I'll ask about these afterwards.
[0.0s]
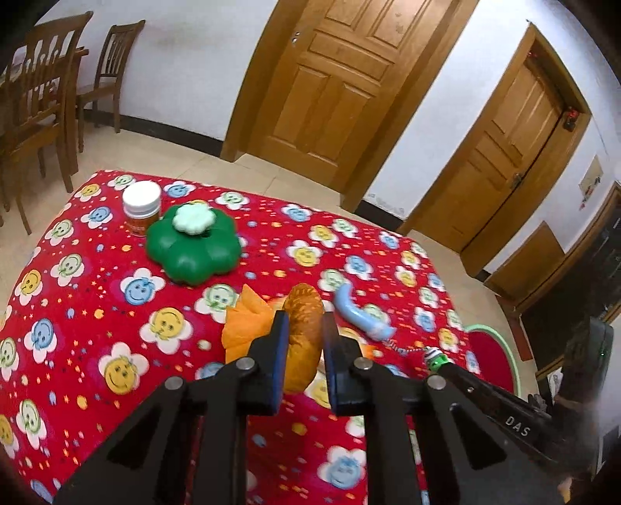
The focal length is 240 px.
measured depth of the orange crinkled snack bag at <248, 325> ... 123 mm
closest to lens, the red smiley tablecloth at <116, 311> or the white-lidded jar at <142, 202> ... the red smiley tablecloth
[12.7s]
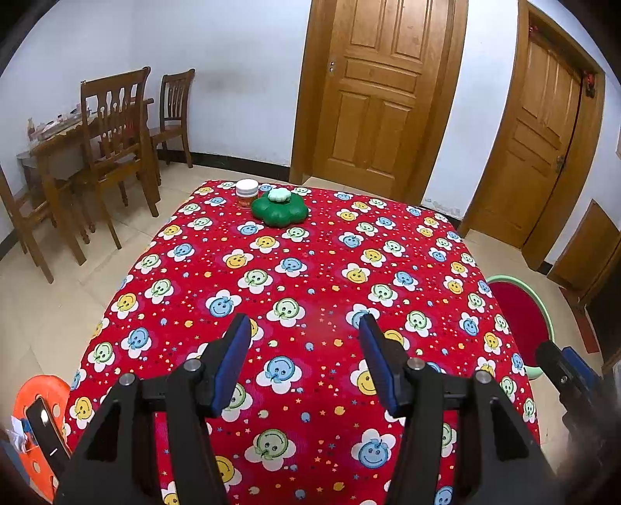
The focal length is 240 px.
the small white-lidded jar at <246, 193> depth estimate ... 391 mm
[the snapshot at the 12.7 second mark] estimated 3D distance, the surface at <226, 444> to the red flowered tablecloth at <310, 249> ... 269 mm
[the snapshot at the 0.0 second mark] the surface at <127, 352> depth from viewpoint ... 126 mm
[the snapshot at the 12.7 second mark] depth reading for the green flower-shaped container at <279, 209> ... 376 mm
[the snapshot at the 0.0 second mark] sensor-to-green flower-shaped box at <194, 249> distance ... 188 mm
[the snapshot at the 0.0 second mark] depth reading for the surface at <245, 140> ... 1490 mm
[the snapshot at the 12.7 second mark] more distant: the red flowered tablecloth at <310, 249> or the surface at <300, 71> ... the surface at <300, 71>
